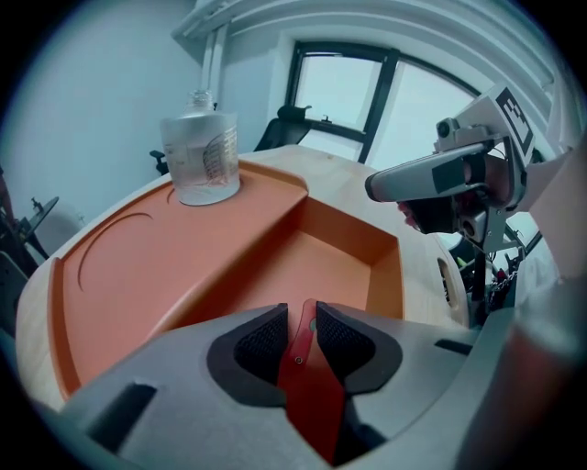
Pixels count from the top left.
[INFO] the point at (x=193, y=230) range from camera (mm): 84
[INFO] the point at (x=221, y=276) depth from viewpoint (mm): 70
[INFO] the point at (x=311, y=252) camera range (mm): 177
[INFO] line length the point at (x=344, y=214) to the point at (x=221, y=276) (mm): 136
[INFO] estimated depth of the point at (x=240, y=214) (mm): 105
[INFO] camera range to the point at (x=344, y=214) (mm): 153
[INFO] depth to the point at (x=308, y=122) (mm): 906
